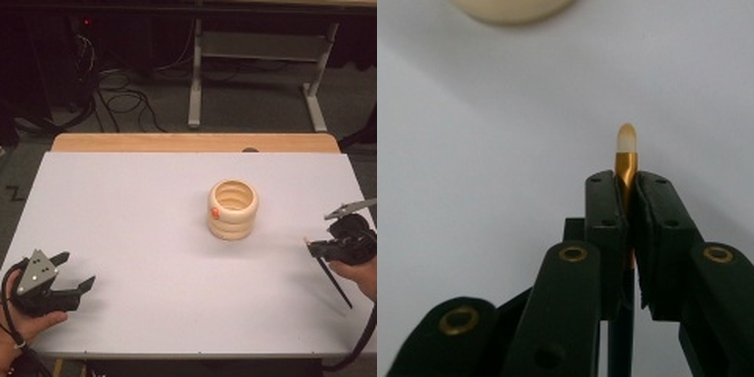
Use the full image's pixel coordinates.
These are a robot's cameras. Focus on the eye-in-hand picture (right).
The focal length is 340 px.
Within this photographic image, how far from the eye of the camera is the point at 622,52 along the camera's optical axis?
0.616 feet

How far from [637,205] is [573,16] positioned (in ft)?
0.479

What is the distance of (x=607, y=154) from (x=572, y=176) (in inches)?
0.83

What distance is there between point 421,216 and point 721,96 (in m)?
0.169

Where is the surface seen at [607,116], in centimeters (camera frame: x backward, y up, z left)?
(-18.0, 3.8, -2.2)

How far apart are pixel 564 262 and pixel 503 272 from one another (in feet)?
0.346

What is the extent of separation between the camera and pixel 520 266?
0.552ft

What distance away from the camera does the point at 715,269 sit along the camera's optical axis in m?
0.066

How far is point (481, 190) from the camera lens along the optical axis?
18.0cm

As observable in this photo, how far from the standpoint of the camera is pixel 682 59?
0.182m

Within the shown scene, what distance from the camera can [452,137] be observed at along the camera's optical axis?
0.623 ft

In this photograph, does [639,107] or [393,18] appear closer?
[639,107]

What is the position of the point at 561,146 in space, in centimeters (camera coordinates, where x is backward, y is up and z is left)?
(-18.0, 2.2, 0.2)

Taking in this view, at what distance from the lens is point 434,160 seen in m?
0.188

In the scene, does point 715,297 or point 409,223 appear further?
point 409,223

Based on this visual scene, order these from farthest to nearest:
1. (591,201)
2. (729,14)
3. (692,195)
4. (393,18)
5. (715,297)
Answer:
(393,18)
(729,14)
(692,195)
(591,201)
(715,297)

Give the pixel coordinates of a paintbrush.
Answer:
(624, 148)

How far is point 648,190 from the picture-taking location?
9.6 cm
